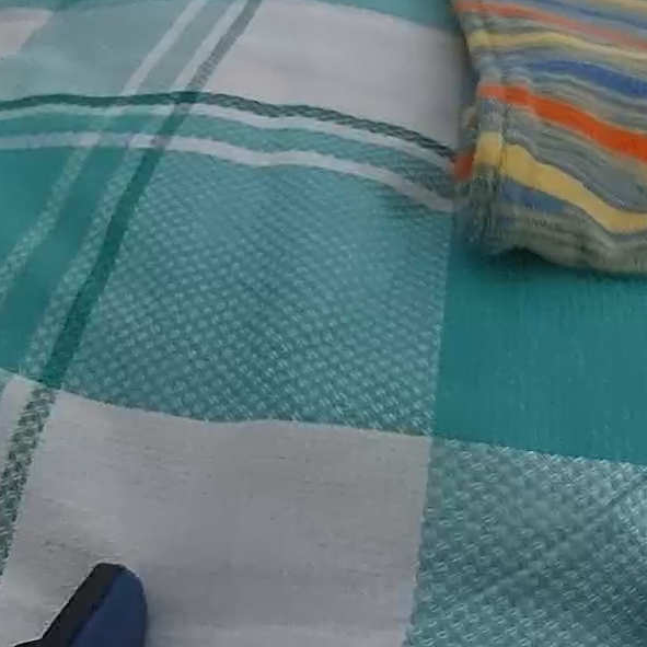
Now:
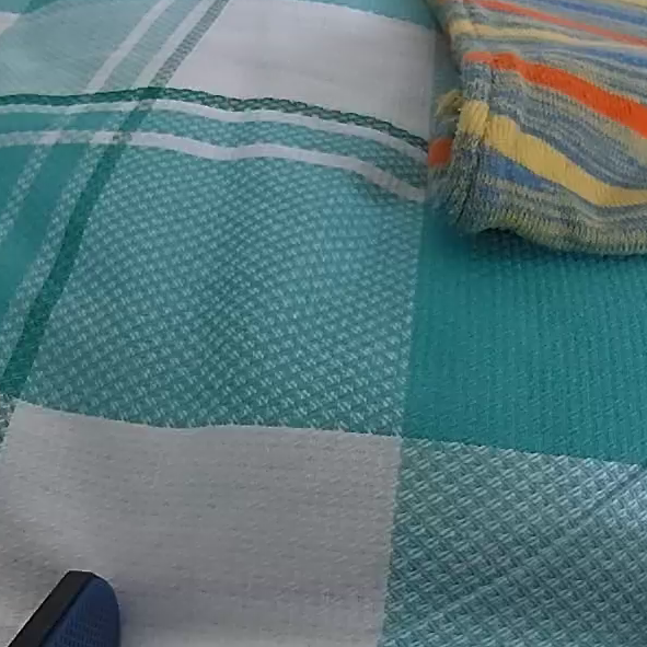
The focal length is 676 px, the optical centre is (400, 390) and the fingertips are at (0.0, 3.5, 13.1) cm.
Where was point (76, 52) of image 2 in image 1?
[111, 52]
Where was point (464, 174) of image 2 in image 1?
[480, 205]
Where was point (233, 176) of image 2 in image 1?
[270, 183]
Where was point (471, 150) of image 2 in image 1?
[487, 180]
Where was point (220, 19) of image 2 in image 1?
[253, 22]
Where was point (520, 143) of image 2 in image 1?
[535, 171]
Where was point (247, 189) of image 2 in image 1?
[284, 196]
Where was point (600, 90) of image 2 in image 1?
[606, 125]
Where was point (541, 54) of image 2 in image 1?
[552, 83]
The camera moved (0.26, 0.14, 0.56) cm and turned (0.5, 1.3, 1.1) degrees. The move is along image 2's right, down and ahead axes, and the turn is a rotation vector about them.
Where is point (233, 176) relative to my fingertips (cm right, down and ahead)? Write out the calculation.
Same point in image 1: (270, 183)
Lens distortion: too large to triangulate
Estimated depth: about 14.3 cm
Right of the camera: about -3.7 cm
Down from the camera: about -4.8 cm
From the fingertips = (right, down, depth) - fingertips = (-3.7, -4.8, 14.3) - (0.0, 3.5, 13.1) = (-3.7, -8.3, 1.2) cm
Is that point where the fingertips would close? no
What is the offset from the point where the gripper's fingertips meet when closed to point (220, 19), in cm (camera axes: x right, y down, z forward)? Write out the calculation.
Same point in image 1: (253, 22)
Lens distortion: too large to triangulate
Estimated depth: about 19.8 cm
Right of the camera: about -6.1 cm
Down from the camera: about -12.5 cm
From the fingertips = (right, down, depth) - fingertips = (-6.1, -12.5, 19.8) - (0.0, 3.5, 13.1) = (-6.1, -16.0, 6.7) cm
Is that point where the fingertips would close? no
